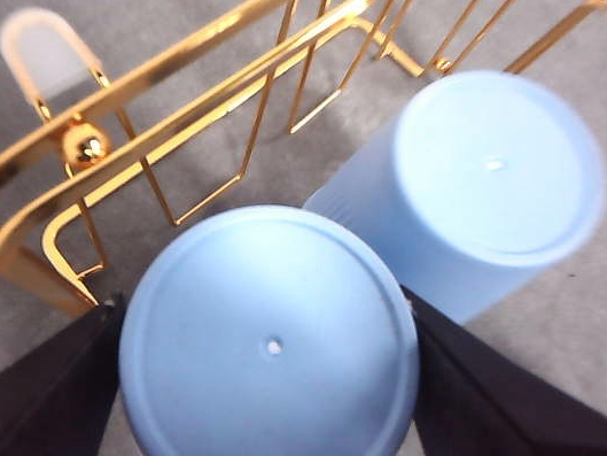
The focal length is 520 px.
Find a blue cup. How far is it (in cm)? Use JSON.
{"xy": [476, 188], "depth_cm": 13.6}
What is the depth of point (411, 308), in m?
0.110
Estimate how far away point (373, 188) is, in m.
0.148
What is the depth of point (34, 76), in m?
0.137
